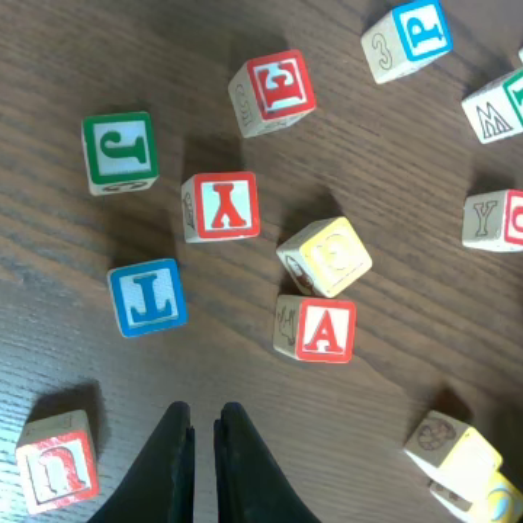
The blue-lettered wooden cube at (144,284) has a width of 3.1cm.
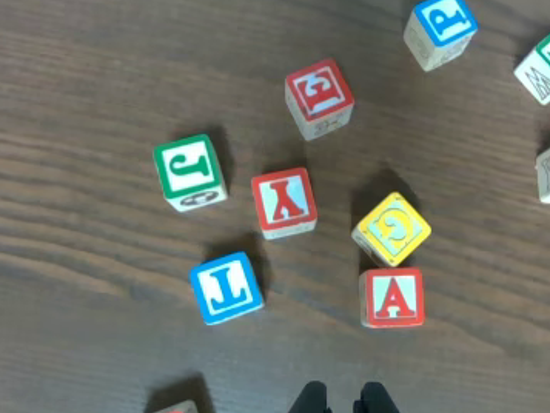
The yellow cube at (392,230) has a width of 3.4cm.
